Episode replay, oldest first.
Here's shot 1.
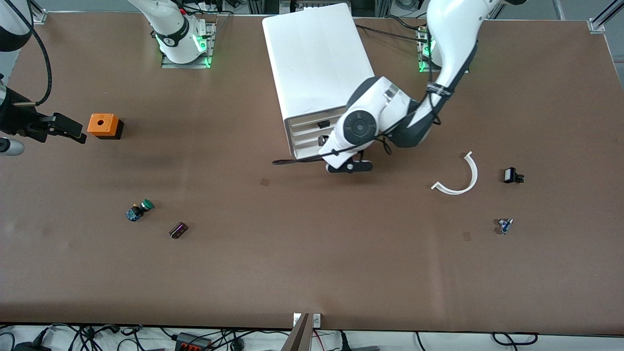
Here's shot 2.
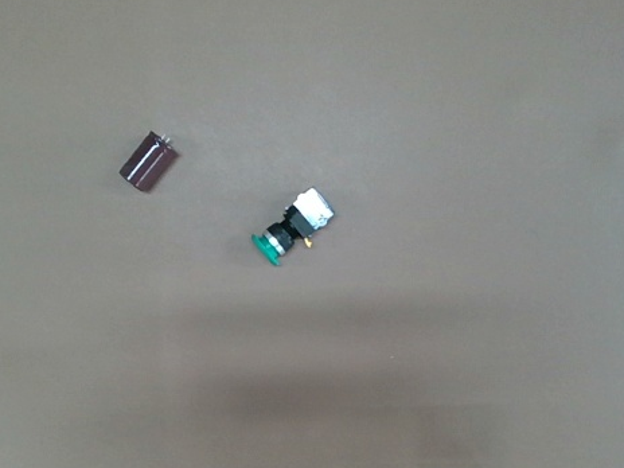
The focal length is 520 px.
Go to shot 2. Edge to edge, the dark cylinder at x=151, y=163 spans 33 mm.
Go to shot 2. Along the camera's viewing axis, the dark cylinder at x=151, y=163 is 492 mm out.
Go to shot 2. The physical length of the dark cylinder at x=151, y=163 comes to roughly 53 mm.
